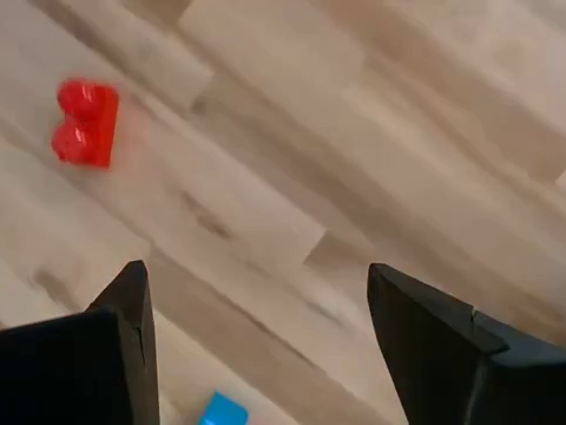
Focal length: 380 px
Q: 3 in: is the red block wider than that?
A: No
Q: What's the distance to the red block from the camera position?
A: 11 in
